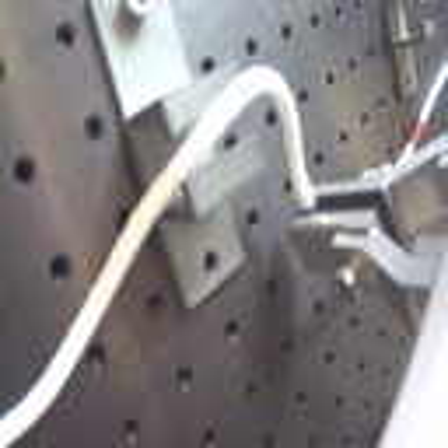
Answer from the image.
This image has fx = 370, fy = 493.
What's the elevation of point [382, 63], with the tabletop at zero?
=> 0 mm
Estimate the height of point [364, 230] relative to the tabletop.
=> 54 mm
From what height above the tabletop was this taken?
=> 113 mm
